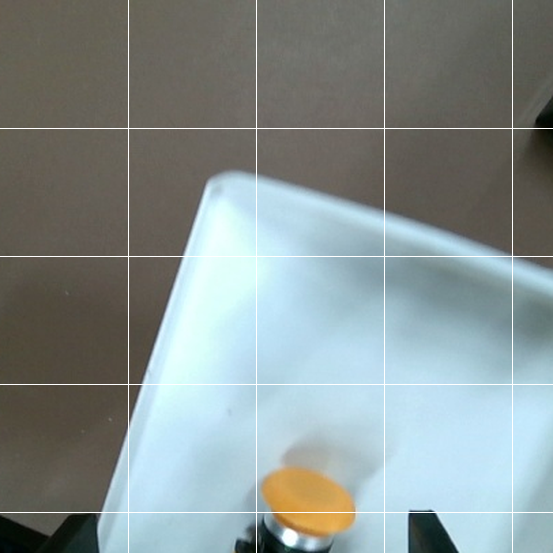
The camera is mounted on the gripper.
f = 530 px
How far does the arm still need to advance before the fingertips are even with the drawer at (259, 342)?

Around 5.6 cm.

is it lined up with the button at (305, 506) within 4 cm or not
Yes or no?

Yes.

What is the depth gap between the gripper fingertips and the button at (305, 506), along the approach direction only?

Around 3.0 cm.

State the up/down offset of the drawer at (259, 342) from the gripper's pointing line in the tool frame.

4.8 cm up.

